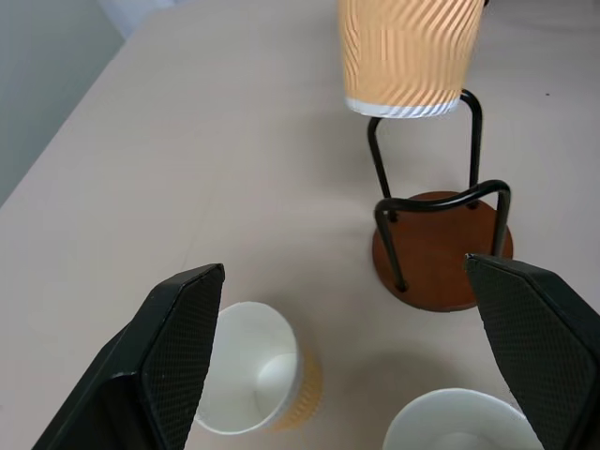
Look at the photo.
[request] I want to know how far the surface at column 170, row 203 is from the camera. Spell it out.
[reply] sixteen inches
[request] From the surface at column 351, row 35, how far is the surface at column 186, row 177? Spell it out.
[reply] twelve inches
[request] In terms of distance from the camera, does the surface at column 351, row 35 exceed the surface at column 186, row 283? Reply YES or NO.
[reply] YES
